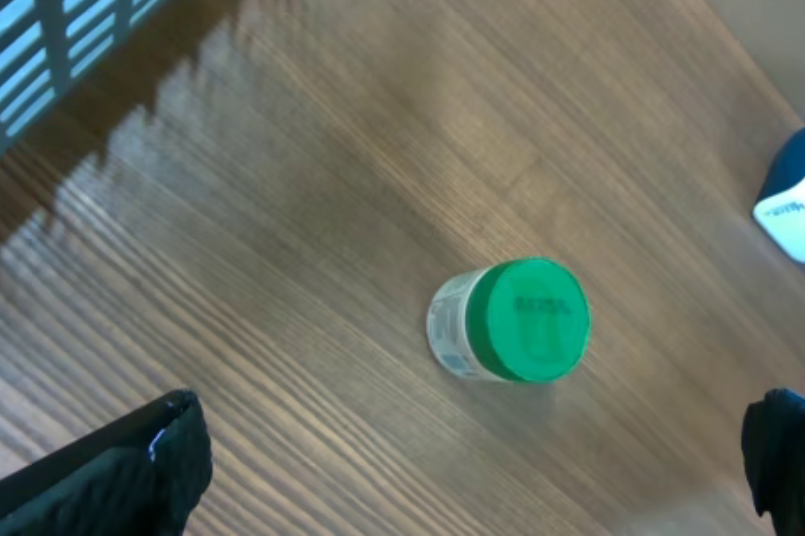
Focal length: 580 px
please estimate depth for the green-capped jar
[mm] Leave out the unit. 297
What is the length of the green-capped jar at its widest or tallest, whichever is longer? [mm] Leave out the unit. 97
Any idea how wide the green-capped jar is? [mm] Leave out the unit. 61
